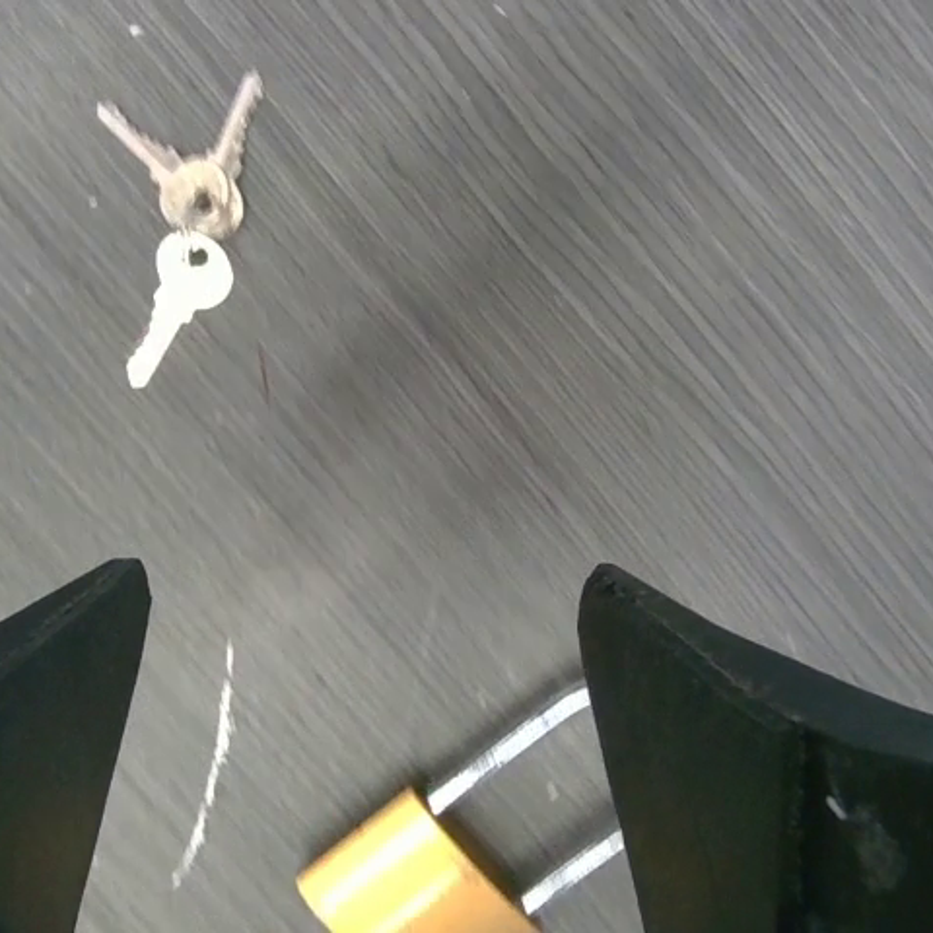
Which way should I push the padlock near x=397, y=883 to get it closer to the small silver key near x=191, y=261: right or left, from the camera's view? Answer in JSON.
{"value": "left"}
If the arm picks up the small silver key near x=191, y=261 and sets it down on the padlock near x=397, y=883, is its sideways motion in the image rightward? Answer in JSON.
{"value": "yes"}
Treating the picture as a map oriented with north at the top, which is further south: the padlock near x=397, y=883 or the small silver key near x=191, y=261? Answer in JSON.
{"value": "the padlock"}
